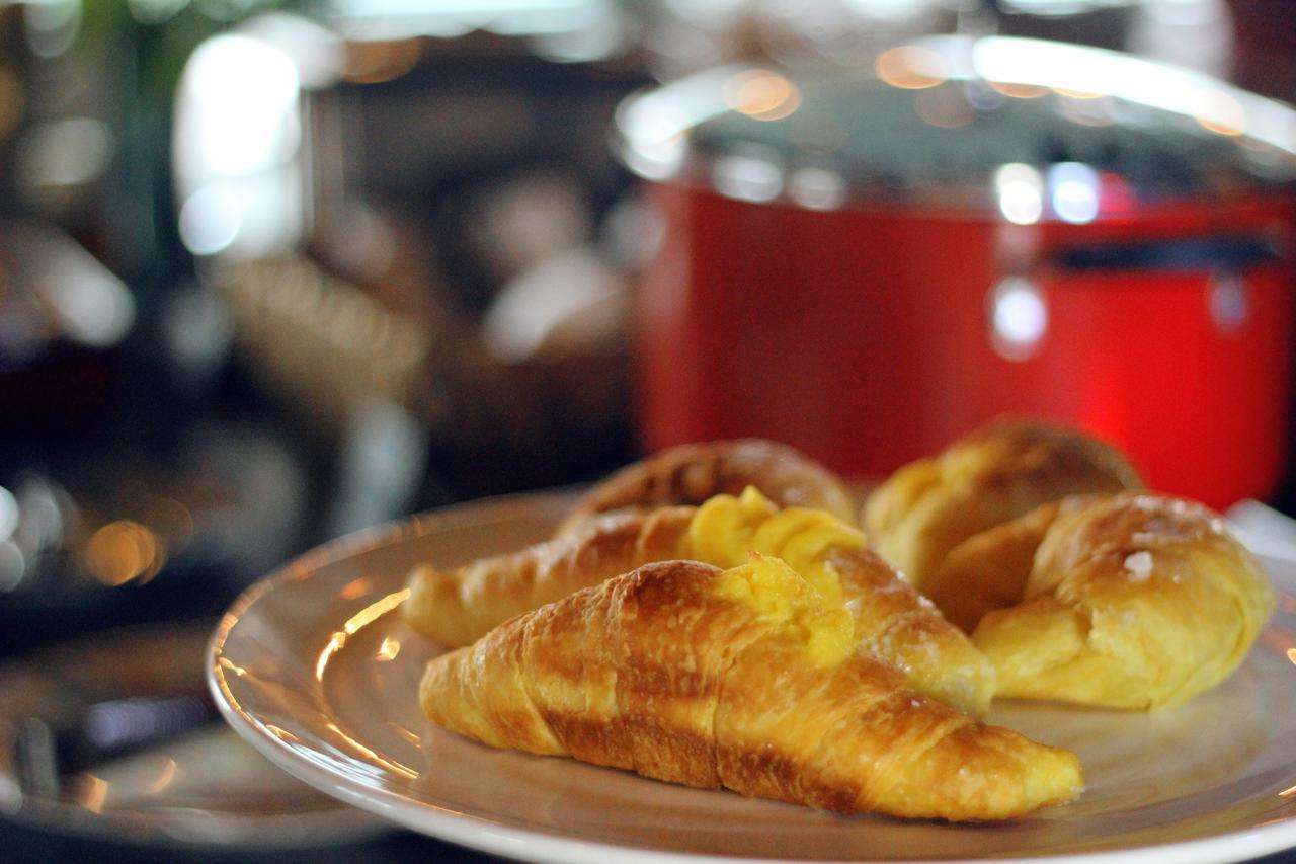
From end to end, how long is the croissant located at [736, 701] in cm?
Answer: ~14 cm
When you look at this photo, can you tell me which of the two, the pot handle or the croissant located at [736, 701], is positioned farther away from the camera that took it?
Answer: the pot handle
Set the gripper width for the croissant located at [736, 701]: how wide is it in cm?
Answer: ~5 cm
